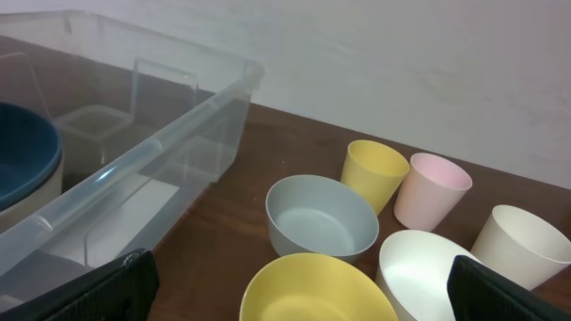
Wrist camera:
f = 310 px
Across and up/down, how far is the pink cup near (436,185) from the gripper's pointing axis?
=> 6.0 in right, 3.6 in down
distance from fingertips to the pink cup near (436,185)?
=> approx. 11.5 in
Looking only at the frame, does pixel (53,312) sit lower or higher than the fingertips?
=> lower
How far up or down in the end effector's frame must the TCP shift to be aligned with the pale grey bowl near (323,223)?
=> 5.5 in down
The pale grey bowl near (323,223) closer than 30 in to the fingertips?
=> yes
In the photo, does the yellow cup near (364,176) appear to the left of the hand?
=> no
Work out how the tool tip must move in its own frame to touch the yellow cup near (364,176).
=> 2.8 in right, 3.2 in down, 9.2 in forward
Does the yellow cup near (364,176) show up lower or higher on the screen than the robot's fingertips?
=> higher
